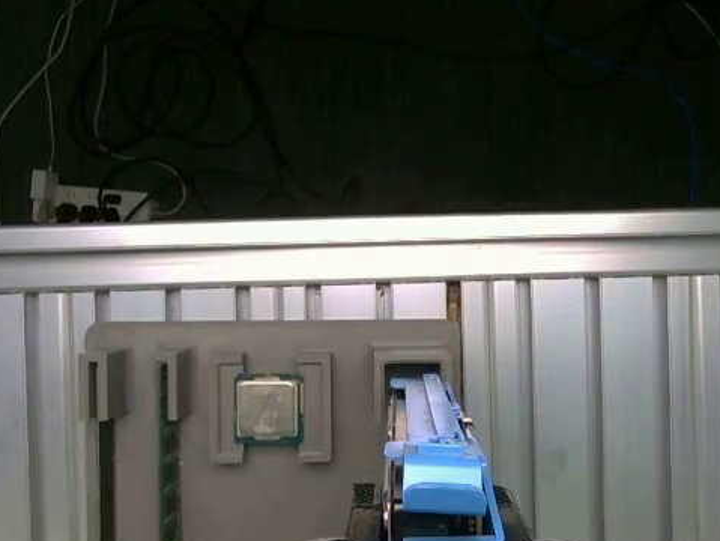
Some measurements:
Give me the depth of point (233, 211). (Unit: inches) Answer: About 46.9 in.
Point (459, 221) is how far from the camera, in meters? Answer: About 0.338 m.
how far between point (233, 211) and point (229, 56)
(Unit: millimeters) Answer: About 308 mm.
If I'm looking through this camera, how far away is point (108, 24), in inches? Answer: About 48.0 in.
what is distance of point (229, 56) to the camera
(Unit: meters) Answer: About 1.200 m.
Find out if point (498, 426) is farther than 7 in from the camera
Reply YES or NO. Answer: YES.
